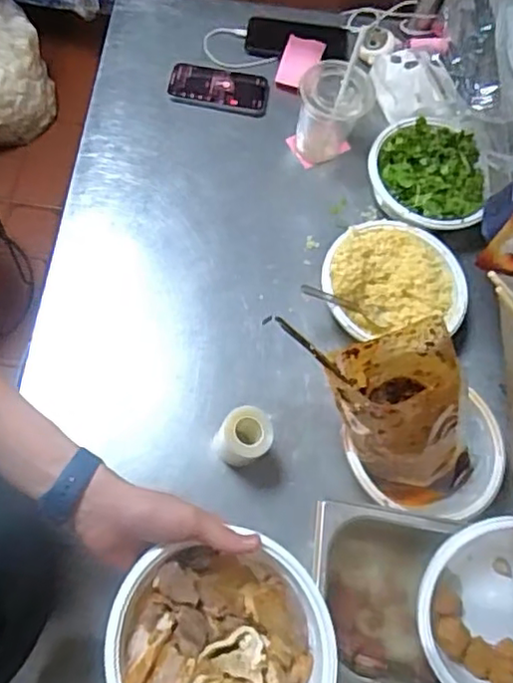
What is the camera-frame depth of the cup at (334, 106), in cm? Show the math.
Opposite edges: (329, 60), (329, 161)
Real size parallel to the image plane ≈ 14.0 cm
Size in the image = 161 - 60 = 101 px
Focal length ≈ 640 px
Distance from the camera = focal length × real size / size in the image = 640 × 14.0 / 101 = 88.7 cm
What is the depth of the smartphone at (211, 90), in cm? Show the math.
Opposite edges: (169, 79), (268, 98)
Real size parallel to the image plane ≈ 15.0 cm
Size in the image = √((268 - 169)² + (98 - 79)²) = 101 px
Distance from the camera = focal length × real size / size in the image = 640 × 15.0 / 101 = 95.0 cm
